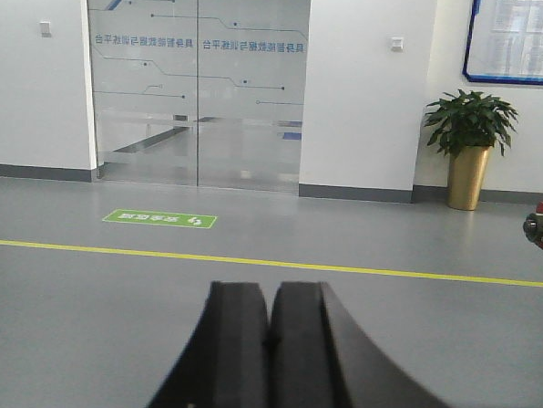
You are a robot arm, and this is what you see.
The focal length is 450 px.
[request] Say the depth of the surface at x=15, y=74.
A) 5.42 meters
B) 2.62 meters
C) 1.83 meters
D) 3.77 meters
[reply] D
[request] What's the z-distance of the surface at x=284, y=325 from the camera?
A) 0.15 meters
B) 0.07 meters
C) 0.10 meters
D) 0.23 meters
[reply] C
[request] Please identify which of the surface at x=532, y=26 and the surface at x=347, y=341 is nearest the camera.
A) the surface at x=532, y=26
B) the surface at x=347, y=341
[reply] B
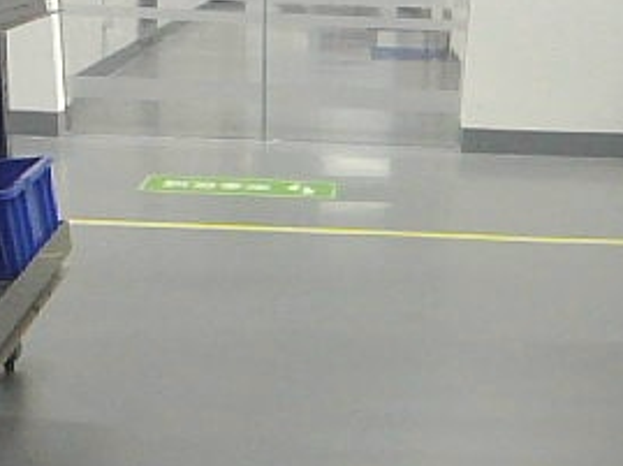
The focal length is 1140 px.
[request] Say the depth of the surface at x=575, y=399.
A) 1.46 meters
B) 0.50 meters
C) 0.85 meters
D) 2.51 meters
[reply] D
[request] What's the z-distance of the surface at x=327, y=390 from the camera?
A) 4.78 meters
B) 2.52 meters
C) 17.29 meters
D) 9.10 meters
[reply] B
[request] Please identify which of the surface at x=38, y=430 and the surface at x=165, y=353 is nearest the camera.
A) the surface at x=165, y=353
B) the surface at x=38, y=430
[reply] B
